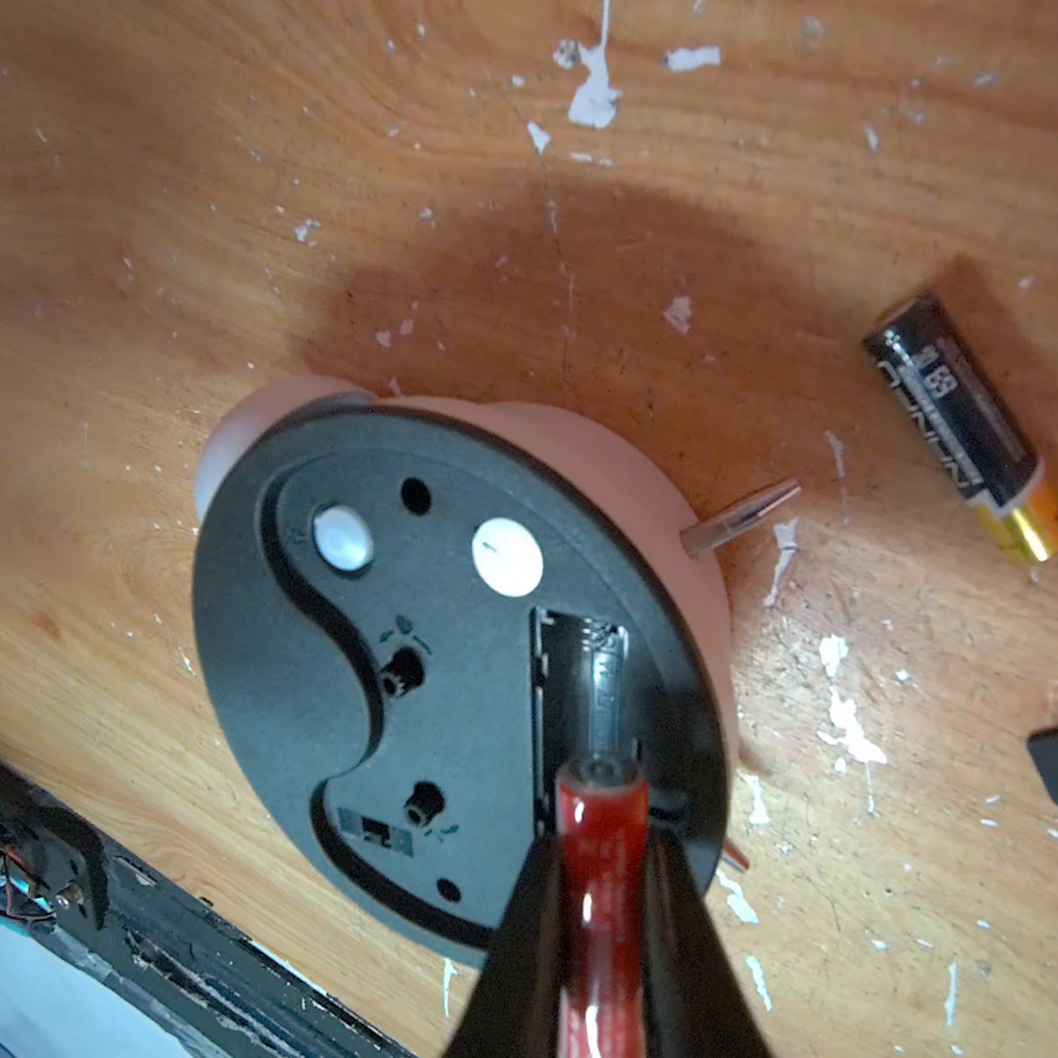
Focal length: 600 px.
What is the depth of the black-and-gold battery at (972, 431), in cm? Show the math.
Actual size ≈ 4.9 cm
Edges: (893, 312), (1055, 557)
Size in the image = √((1055 − 893)² + (557 − 312)²) = 294 px
Distance from the camera = focal length × actual size ÷ size in the image = 600 × 4.9 ÷ 294 = 10.0 cm
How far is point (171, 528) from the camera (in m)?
0.22
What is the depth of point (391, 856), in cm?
13.6
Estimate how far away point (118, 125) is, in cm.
16.9
